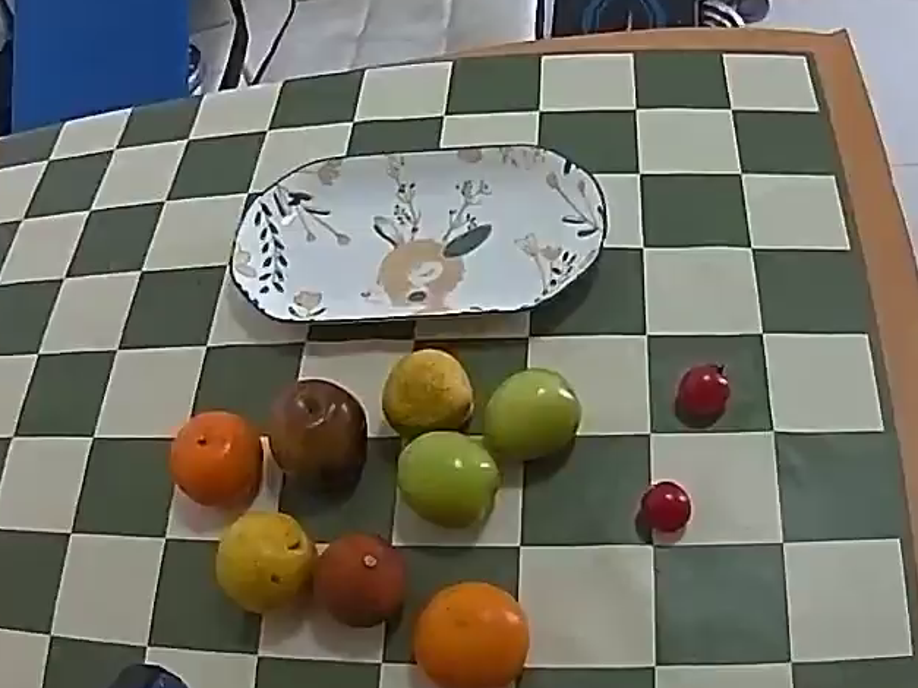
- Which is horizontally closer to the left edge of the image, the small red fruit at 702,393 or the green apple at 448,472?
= the green apple
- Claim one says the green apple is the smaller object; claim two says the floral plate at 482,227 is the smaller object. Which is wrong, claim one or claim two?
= claim two
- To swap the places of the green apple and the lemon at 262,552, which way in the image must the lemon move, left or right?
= right
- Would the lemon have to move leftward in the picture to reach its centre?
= no
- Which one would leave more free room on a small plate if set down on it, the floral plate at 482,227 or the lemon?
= the lemon
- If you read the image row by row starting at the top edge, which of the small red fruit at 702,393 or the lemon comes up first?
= the small red fruit
